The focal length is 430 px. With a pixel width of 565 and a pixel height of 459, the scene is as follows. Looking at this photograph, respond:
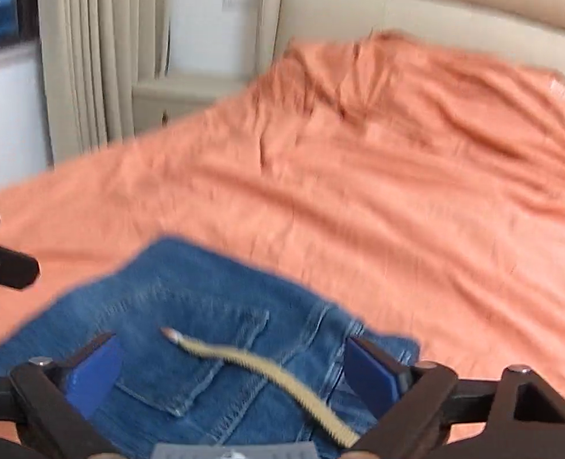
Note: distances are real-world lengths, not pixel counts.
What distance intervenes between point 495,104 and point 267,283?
0.832 metres

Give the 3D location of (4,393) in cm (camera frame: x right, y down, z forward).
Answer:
(-6.0, 3.7, 7.5)

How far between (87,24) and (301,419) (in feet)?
4.698

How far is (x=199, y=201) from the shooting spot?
604 millimetres

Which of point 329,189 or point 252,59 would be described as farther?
point 252,59

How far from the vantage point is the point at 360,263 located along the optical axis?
0.527m

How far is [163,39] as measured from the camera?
170.9 centimetres

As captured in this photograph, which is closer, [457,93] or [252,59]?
[457,93]

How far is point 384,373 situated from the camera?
0.343 feet

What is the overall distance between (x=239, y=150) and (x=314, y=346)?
1.678ft

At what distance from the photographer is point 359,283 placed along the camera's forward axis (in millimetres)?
494

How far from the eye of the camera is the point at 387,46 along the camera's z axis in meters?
1.113

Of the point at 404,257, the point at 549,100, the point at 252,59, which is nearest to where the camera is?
the point at 404,257

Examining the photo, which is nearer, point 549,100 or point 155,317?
point 155,317

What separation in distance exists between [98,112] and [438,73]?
1136 mm

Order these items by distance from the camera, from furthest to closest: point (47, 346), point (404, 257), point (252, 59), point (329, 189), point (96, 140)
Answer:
point (252, 59) > point (96, 140) > point (329, 189) > point (404, 257) > point (47, 346)

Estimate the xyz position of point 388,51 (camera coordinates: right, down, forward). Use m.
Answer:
(0.300, -0.487, 1.090)

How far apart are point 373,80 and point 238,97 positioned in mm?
392

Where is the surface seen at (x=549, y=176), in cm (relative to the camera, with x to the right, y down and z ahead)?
(59.4, -11.8, 81.2)

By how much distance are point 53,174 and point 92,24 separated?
90.7 cm

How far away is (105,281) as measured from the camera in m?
0.416

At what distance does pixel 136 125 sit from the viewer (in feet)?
5.224

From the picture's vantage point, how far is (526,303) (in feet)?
1.567
